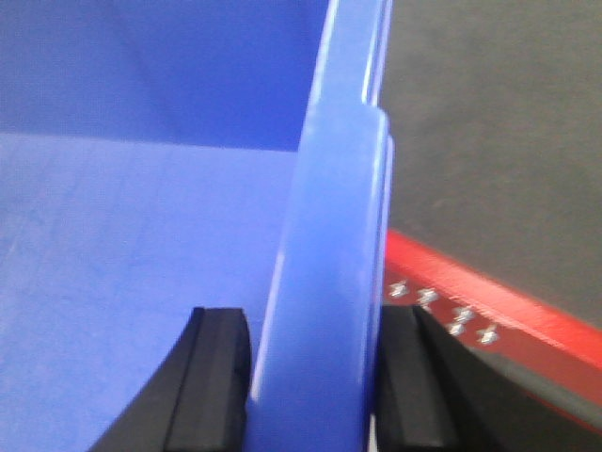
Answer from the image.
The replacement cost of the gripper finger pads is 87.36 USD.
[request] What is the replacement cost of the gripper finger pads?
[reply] 87.36 USD
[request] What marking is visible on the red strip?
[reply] Pale, whitish spots
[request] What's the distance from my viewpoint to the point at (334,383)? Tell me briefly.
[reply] 93 mm or so.
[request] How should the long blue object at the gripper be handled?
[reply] It should be held steadily between both fingers so that it does not slip or rotate.
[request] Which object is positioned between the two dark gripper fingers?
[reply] The long blue object
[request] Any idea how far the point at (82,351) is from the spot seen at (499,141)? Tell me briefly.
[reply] Straight line: 493 mm.
